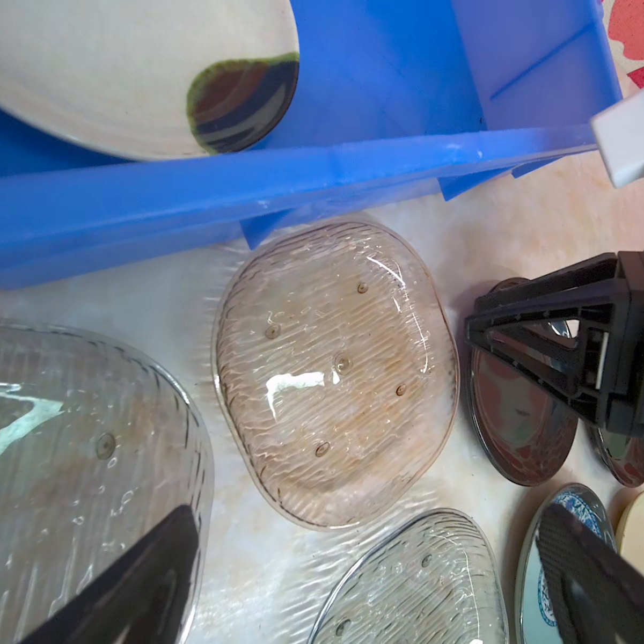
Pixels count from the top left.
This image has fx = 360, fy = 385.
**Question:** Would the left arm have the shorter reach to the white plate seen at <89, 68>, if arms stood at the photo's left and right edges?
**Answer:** Yes.

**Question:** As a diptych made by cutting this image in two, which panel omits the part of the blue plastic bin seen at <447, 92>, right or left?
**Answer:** Left.

